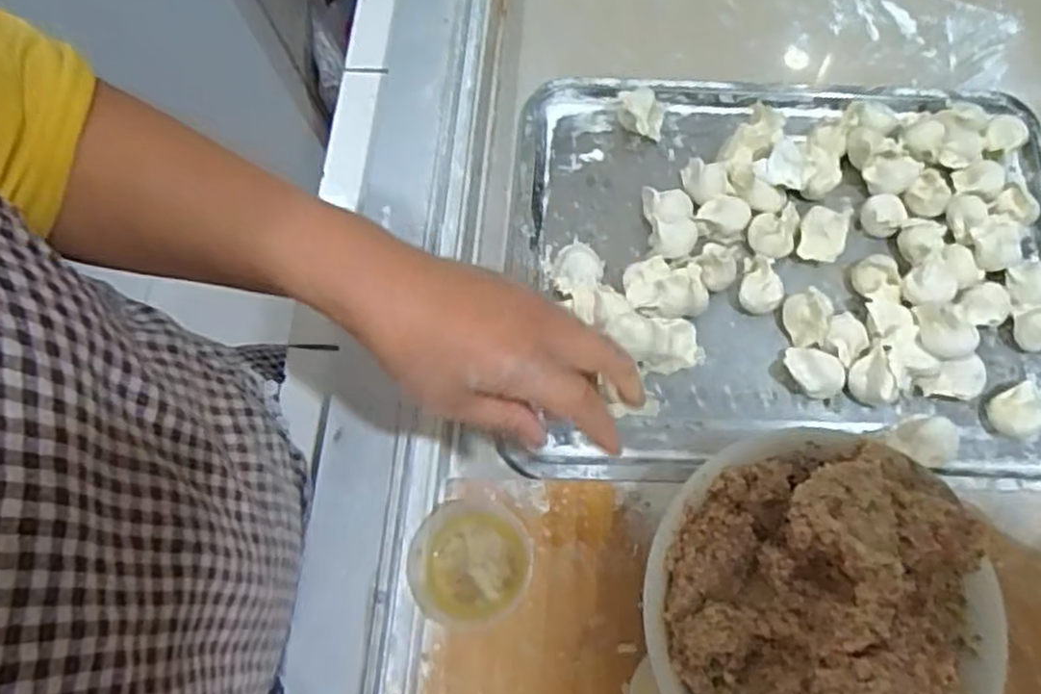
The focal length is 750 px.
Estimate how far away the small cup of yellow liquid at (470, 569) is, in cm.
46.2
